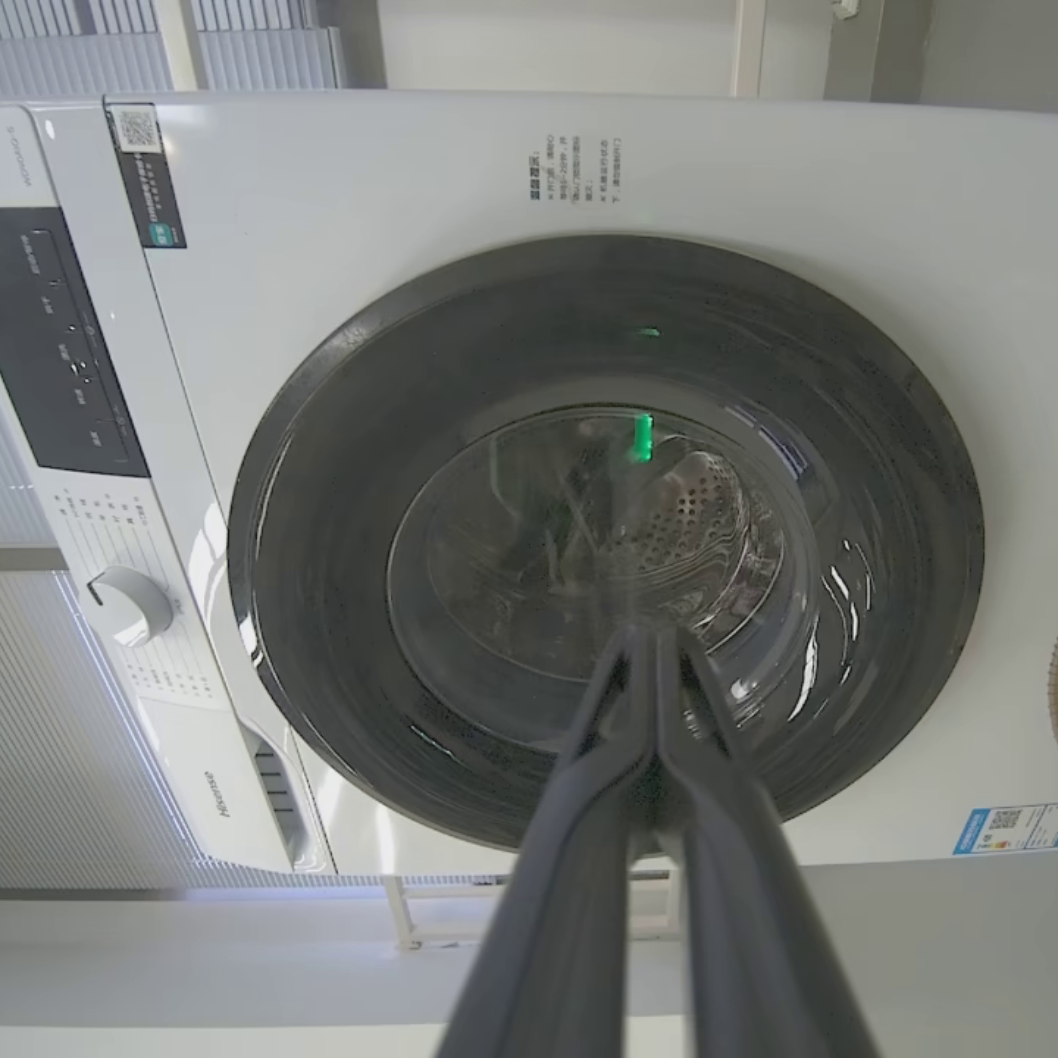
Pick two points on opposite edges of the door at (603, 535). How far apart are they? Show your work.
Real size: about 43.2 cm
Endpoints: (230, 578), (978, 492)
Apparent size = sqrt((978 - 230)^2 + (578 - 492)^2) = 753 px
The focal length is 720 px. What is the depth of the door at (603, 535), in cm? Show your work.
Depth = focal length * real size / apparent size = 720 * 43.2 / 753 = 41.3 cm
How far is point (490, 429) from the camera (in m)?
0.41
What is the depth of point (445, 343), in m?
0.35
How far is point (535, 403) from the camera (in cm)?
39.3
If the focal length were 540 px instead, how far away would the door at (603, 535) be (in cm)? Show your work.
Depth = focal length * real size / apparent size = 540 * 43.2 / 753 = 31.0 cm
